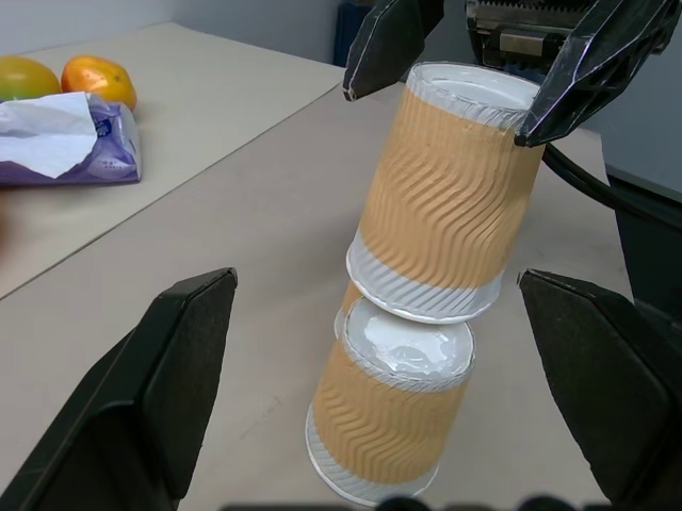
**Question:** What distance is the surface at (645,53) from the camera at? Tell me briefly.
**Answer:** Looks like 10.8 cm.

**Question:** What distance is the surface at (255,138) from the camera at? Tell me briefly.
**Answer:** Looks like 47.0 cm.

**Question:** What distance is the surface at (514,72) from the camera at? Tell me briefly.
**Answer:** Looks like 17.8 cm.

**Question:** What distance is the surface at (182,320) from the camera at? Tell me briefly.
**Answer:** Looks like 7.2 cm.

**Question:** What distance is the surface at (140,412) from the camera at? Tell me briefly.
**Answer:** Looks like 5.9 cm.

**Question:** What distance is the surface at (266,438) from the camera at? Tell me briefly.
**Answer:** Looks like 20.9 cm.

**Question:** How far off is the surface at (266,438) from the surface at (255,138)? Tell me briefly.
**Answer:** 35.0 cm

